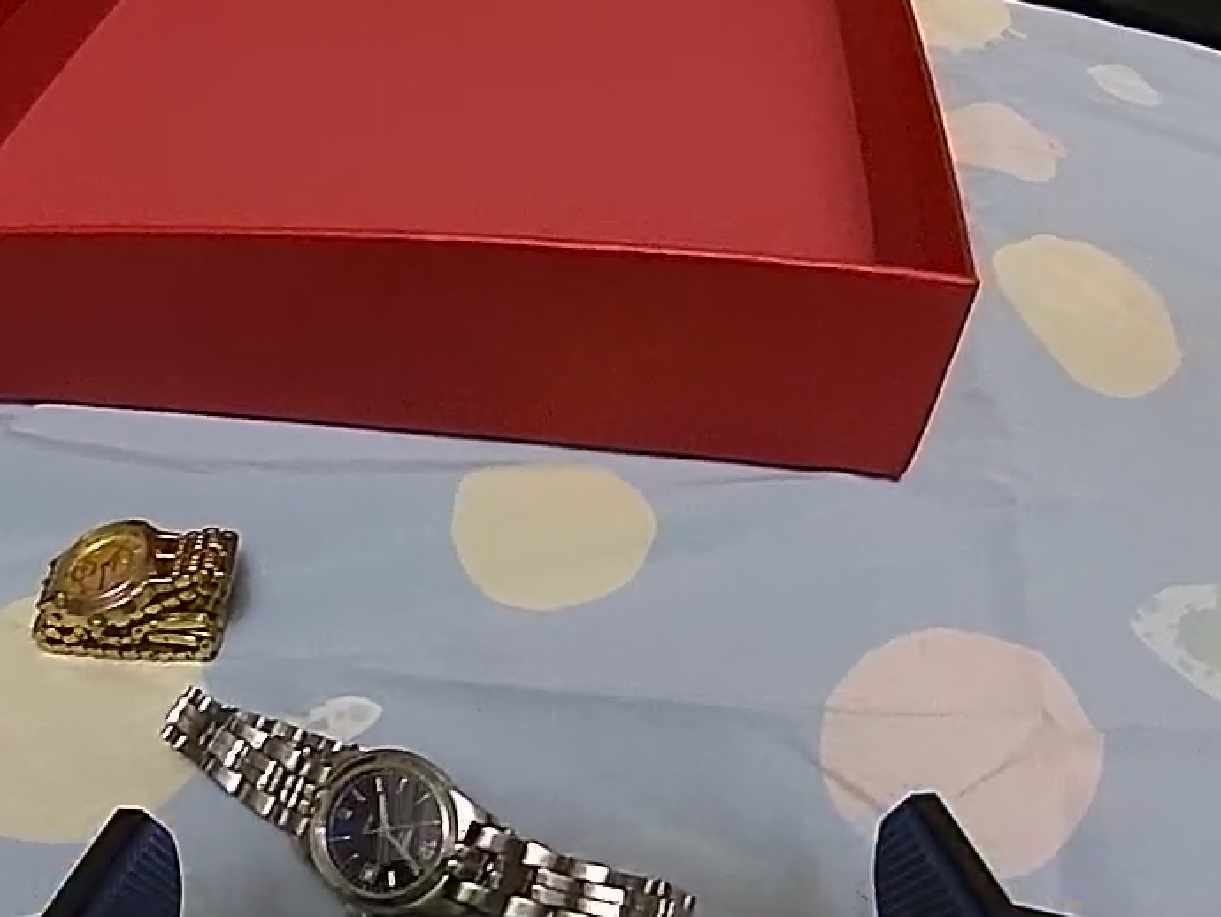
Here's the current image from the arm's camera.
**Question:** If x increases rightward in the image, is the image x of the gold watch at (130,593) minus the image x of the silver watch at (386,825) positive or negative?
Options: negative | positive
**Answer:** negative

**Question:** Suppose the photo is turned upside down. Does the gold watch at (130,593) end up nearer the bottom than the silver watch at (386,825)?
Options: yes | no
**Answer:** yes

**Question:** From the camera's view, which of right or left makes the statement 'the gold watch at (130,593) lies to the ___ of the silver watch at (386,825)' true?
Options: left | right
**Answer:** left

